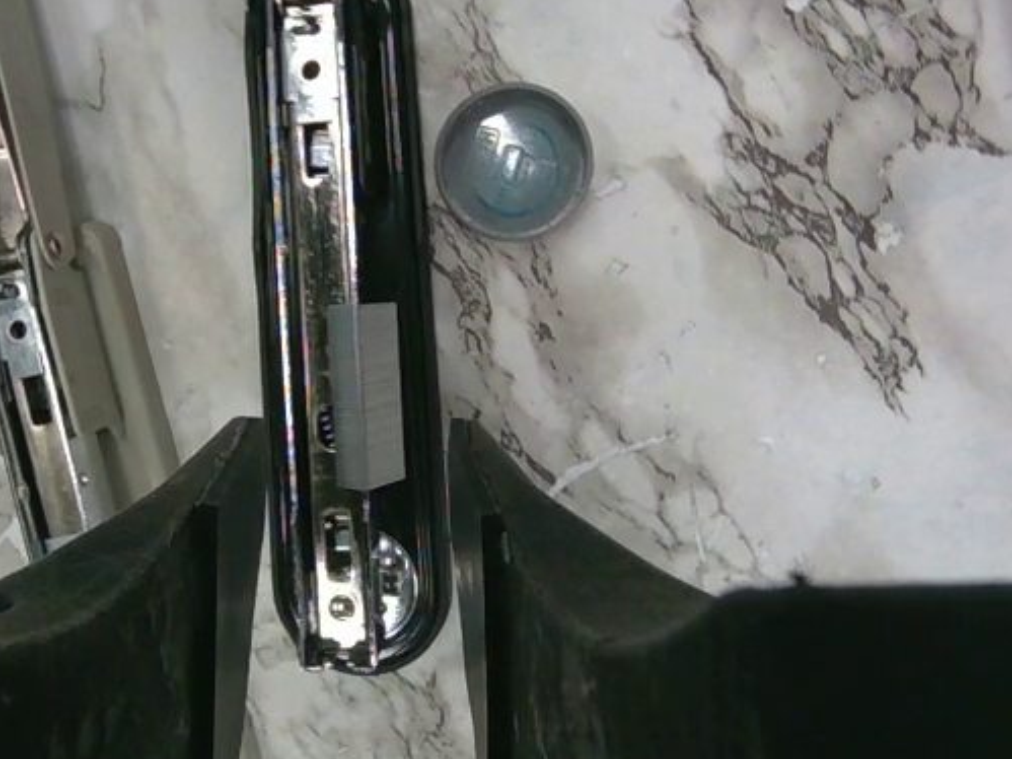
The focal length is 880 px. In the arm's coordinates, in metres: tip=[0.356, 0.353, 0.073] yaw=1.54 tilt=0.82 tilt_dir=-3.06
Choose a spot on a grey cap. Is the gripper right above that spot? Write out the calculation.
Grey cap: pixel (516, 139)
Spot straight below the gripper: (382, 413)
Gap right in the image ≈ 0.026 m
Gap up in the image ≈ 0.056 m
Image right, in the arm's axes = (cos(yaw), sin(yaw)) = (cos(1.54), sin(1.54)) = (0.031, 1.000)
Image up, in the arm's axes = (-sin(yaw), cos(yaw)) = (-1.000, 0.031)
Move = gap right × image right + gap up × image up = 0.026 × (0.031, 1.000) + 0.056 × (-1.000, 0.031) = (-0.055, 0.028) m
Goal = tip + move = (0.356, 0.353) + (-0.055, 0.028) = (0.301, 0.381) m
Distance to move = √((-0.055)² + 0.028²) = 0.062 m
Lined up (within 0.02 m)? 0.062 ≥ 0.02, so no
